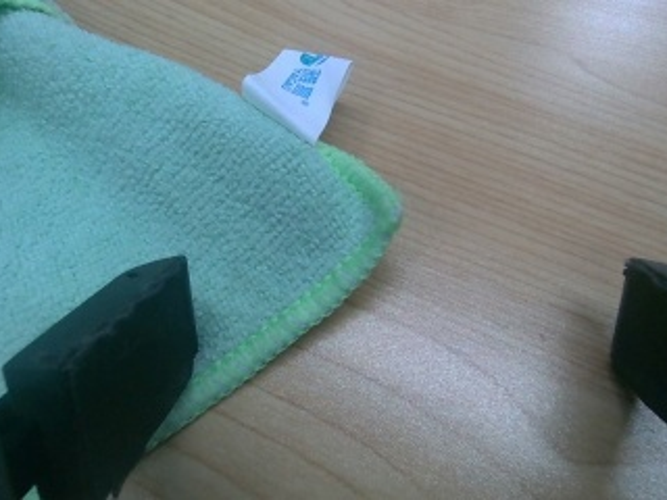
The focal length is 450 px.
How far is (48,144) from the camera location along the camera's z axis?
0.344ft

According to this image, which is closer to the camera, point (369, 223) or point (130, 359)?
point (130, 359)

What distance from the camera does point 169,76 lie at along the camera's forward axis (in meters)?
0.099

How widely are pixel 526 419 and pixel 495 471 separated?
1.2 centimetres

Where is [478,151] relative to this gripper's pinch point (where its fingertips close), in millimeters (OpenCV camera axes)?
(22, -33, 8)

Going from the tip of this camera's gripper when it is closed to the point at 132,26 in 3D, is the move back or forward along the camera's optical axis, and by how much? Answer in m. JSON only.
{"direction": "forward", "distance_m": 0.037}

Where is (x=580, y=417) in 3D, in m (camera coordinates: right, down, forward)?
(0.050, 0.034, 0.089)

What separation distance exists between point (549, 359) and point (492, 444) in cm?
2.2

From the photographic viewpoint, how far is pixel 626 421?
88mm

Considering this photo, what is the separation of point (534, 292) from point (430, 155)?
45mm

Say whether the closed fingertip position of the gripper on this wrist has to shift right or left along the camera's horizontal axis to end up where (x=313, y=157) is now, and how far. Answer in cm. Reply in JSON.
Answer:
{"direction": "left", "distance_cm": 2.0}

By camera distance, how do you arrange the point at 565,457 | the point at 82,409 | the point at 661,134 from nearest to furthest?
the point at 82,409, the point at 565,457, the point at 661,134

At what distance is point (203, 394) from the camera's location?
0.094m

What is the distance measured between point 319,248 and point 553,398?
0.057 meters

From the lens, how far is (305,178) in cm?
9.2

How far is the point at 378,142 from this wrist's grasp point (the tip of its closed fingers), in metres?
0.037

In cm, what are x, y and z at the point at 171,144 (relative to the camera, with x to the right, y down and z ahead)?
(-3.4, -2.2, 9.7)

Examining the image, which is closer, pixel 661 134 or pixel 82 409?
pixel 82 409

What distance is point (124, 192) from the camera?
0.326 feet

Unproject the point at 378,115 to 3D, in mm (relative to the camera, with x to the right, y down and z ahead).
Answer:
(13, -38, 126)

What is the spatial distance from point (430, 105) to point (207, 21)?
0.078 meters

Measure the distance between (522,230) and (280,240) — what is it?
0.059 m

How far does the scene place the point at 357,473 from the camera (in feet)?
0.287

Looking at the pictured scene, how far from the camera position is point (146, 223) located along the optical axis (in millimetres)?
97

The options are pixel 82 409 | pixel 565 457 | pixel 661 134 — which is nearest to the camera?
pixel 82 409

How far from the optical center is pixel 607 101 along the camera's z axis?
4.88 inches
